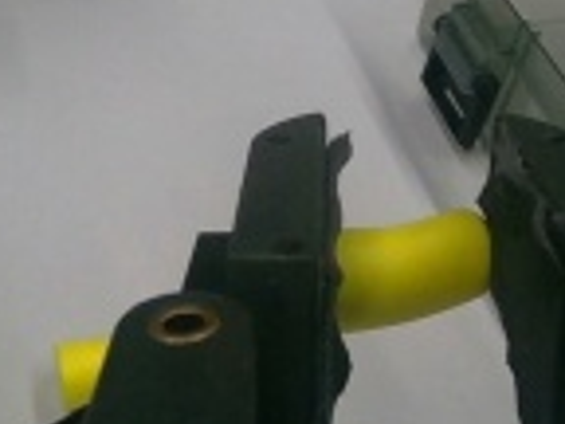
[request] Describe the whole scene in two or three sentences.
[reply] Dark gripper parts fill the lower middle and right side of the view, with a smooth yellow object visible between them and another bit of yellow at the lower left. Behind them is a plain, pale surface. In the upper right corner there is a clear, see-through item with a dark clip-like part.
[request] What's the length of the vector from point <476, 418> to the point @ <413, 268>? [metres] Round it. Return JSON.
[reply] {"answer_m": 0.10}
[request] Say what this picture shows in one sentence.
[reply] A close-up view shows dark gripper parts and a smooth, curved yellow object above a pale surface.
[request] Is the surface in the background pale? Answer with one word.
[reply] Yes
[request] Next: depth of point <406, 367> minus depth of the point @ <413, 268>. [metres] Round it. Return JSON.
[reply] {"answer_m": 0.09}
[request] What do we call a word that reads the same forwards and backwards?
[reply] A word that reads the same in both directions is called a palindrome.
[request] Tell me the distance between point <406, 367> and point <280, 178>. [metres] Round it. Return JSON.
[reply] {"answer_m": 0.11}
